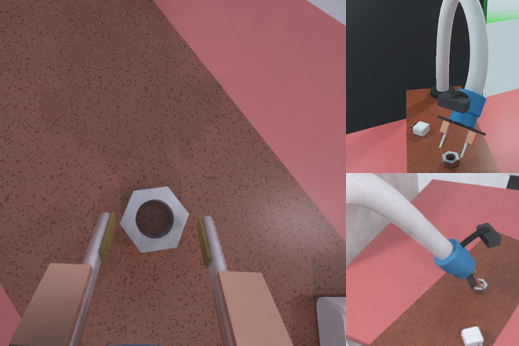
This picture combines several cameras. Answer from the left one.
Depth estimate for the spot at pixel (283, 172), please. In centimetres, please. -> 17.9 cm.
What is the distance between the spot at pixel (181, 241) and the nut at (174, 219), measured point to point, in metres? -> 0.027 m.
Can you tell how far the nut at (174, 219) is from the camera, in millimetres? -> 140 mm.
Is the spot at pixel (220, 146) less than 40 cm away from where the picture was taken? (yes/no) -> Yes.
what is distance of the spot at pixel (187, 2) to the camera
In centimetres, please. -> 19.2 cm.
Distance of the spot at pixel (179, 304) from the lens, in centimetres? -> 15.1 cm.
